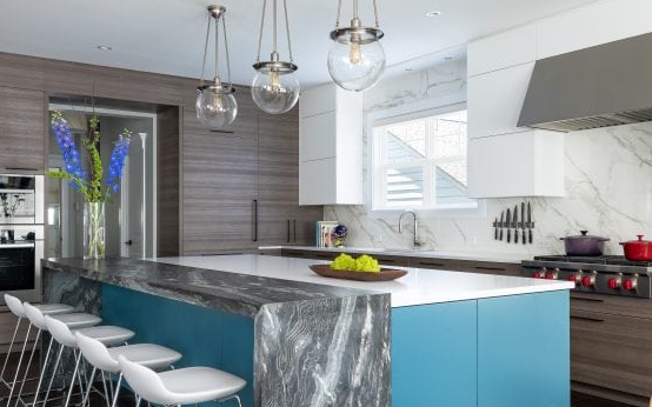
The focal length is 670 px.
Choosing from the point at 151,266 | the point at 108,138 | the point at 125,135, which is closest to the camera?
the point at 151,266

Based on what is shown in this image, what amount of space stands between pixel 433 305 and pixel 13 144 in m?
4.56

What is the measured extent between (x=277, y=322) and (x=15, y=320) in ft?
14.8

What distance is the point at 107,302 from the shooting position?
4.30m

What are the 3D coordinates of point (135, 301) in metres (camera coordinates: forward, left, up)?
(3.92, 1.11, -0.58)

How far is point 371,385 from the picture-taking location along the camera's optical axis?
225cm

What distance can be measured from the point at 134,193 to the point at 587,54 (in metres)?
4.76

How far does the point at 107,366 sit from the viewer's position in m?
2.43

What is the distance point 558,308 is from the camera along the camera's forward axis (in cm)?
289

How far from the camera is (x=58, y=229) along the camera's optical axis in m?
8.33

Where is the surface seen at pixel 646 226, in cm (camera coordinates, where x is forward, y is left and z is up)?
(444, -214, -15)

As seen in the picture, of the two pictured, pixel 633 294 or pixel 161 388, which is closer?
pixel 161 388

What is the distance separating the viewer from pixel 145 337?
12.5 ft

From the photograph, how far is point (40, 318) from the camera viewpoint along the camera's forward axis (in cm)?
335

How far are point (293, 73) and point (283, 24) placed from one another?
138cm

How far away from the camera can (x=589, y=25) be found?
14.5ft

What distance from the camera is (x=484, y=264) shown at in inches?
188

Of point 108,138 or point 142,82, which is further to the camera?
point 108,138

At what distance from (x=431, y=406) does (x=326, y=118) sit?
4685 mm

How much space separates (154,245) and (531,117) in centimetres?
404

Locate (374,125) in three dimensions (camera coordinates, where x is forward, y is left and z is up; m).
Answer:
(6.77, -0.49, 0.78)

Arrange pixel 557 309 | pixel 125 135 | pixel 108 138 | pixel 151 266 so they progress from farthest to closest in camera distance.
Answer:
pixel 108 138 → pixel 125 135 → pixel 151 266 → pixel 557 309

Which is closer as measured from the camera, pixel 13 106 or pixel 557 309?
pixel 557 309
